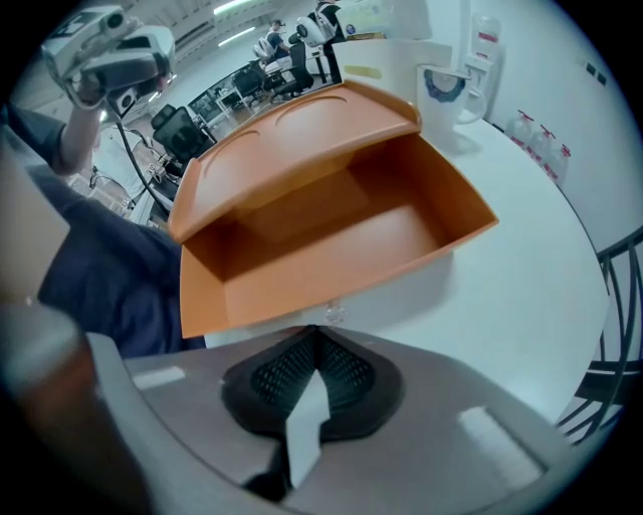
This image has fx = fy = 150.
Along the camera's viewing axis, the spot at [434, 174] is 0.098 m out.
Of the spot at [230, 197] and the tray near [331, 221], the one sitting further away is the tray near [331, 221].
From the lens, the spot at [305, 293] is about 0.133 m away.
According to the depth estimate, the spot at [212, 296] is 0.141 m from the camera.
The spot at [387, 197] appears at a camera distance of 0.140 m.
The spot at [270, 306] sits 0.138 m from the camera.
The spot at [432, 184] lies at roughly 0.107 m from the camera.
